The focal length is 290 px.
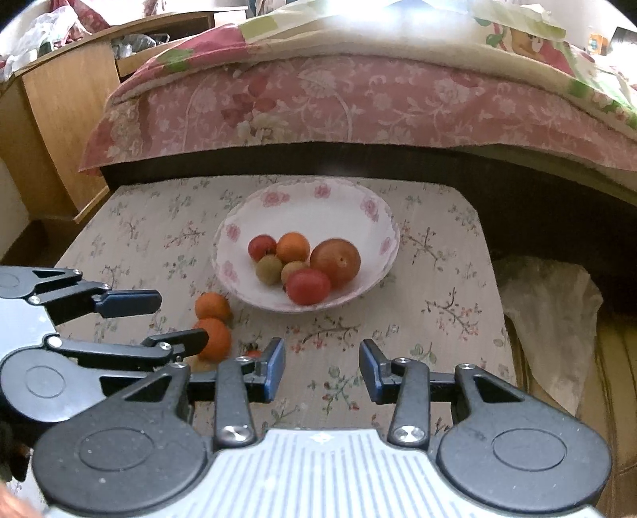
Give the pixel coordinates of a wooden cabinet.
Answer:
[60,120]

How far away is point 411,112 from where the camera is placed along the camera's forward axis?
0.30 m

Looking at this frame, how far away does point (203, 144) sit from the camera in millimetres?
382

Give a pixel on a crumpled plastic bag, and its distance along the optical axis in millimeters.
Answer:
[557, 319], 481 millimeters

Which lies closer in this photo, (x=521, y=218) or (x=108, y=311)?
(x=108, y=311)

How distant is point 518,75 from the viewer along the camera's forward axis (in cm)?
24.4

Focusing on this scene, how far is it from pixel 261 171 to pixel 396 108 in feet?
0.68

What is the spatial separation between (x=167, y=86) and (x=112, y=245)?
0.26 m

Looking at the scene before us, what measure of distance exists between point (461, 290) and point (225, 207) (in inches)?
11.82

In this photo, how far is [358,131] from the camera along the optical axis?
336 millimetres

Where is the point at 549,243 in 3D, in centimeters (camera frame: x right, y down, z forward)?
(37.8, -5.5, 38.1)

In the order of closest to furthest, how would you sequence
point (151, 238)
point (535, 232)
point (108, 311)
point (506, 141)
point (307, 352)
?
point (108, 311), point (307, 352), point (506, 141), point (151, 238), point (535, 232)

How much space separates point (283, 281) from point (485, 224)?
31.6cm

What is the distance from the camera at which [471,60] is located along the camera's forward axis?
0.835ft

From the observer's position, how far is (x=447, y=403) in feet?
0.64

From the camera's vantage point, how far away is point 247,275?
279 millimetres

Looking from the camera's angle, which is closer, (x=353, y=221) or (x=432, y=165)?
(x=353, y=221)

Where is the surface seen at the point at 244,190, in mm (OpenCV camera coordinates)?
(-106, -120, 393)

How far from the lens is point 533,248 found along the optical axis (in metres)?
0.40
